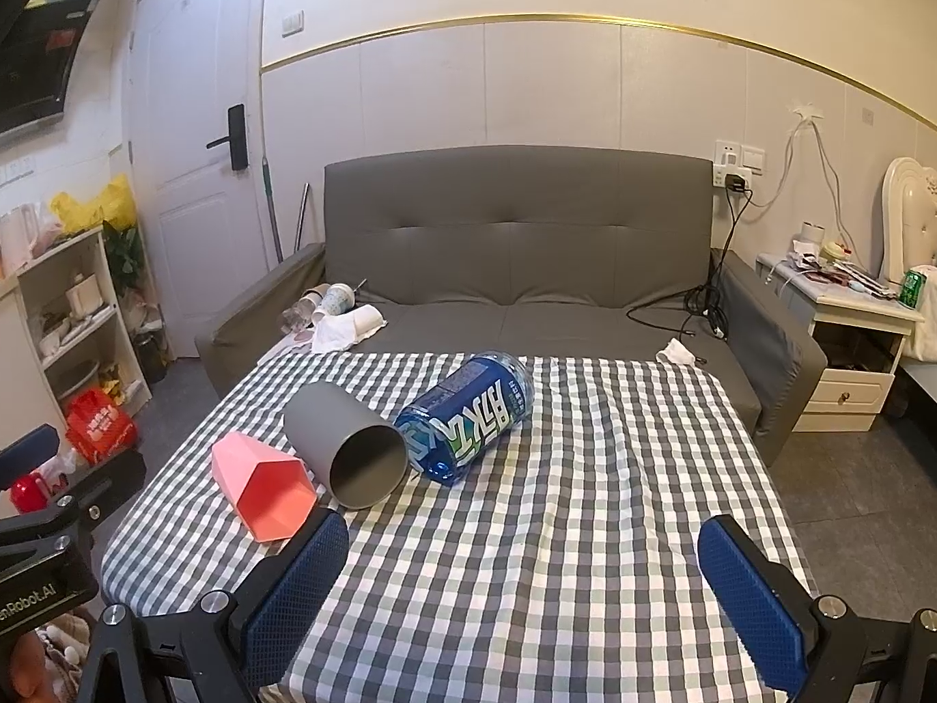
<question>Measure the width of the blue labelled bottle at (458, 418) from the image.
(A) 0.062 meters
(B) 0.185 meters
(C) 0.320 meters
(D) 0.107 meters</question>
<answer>(A) 0.062 meters</answer>
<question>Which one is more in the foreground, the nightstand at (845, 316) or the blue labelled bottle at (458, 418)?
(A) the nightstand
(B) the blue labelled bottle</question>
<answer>(B) the blue labelled bottle</answer>
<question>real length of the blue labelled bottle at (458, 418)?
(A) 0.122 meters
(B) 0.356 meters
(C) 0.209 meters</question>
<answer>(A) 0.122 meters</answer>
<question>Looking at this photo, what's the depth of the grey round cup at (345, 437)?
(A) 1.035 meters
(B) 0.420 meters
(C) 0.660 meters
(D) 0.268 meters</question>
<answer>(D) 0.268 meters</answer>
